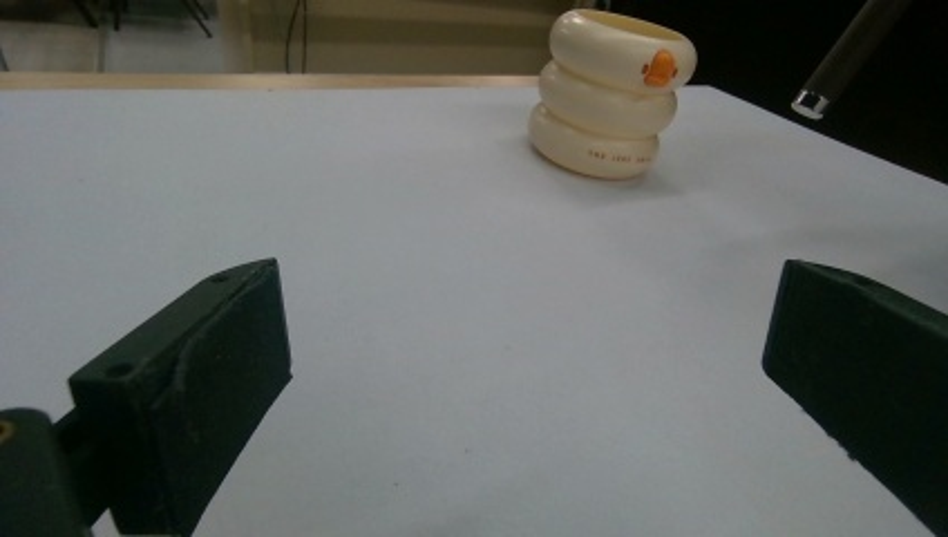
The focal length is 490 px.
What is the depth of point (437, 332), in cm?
20.2
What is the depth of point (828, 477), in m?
0.177
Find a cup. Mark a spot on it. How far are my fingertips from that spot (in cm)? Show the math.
Where the fingertips would meet: pixel (518, 296), depth ≈ 11.2 cm
Cup: pixel (613, 95), depth ≈ 32.1 cm
Ahead = object depth - fingertip depth = 32.1 - 11.2 = 20.9 cm
Right of the fingertips ≈ 8.4 cm
Down from the fingertips ≈ -12.1 cm
Distance = √(ahead² + right² + down²) = √(20.9² + 8.4² + (-12.1)²) = 25.6 cm
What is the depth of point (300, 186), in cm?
27.3
